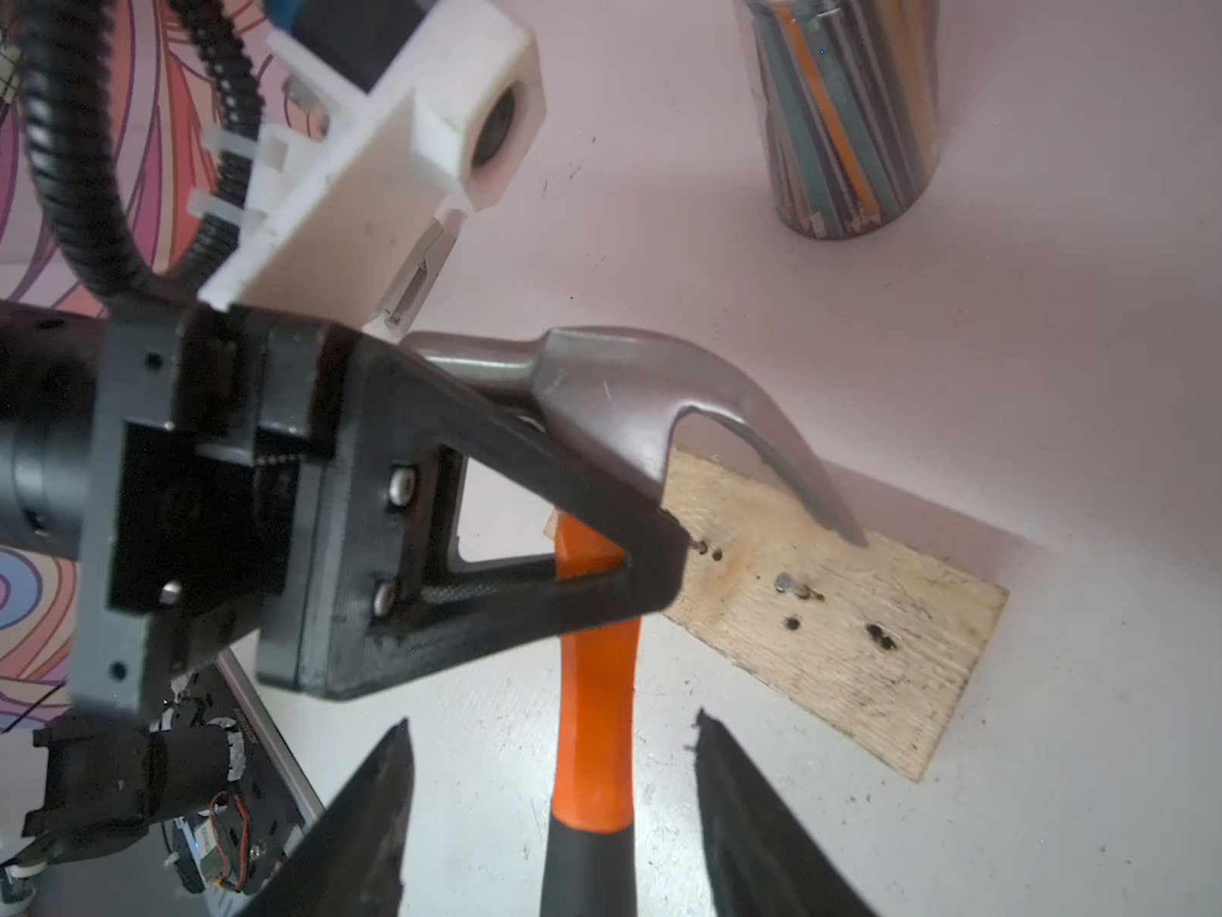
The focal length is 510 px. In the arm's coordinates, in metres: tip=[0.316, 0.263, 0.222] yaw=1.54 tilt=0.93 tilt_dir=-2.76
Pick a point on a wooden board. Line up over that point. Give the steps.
Wooden board: at (887, 695)
Where the gripper would land: (626, 733)
Gap right in the picture ≈ 0.060 m
Gap up in the picture ≈ 0.005 m
Picture right, in the arm's axes = (cos(yaw), sin(yaw)) = (cos(1.54), sin(1.54)) = (0.031, 1.000)
Picture up, in the arm's axes = (-sin(yaw), cos(yaw)) = (-1.000, 0.031)
Move = gap right · picture right + gap up · picture up = 0.060 · (0.031, 1.000) + 0.005 · (-1.000, 0.031) = (-0.003, 0.060) m
New position = tip + move = (0.316, 0.263) + (-0.003, 0.060) = (0.313, 0.323) m
Distance to move = √((-0.003)² + 0.060²) = 0.060 m
Lined up before the move (within 0.02 m)? 0.060 ≥ 0.02, so no
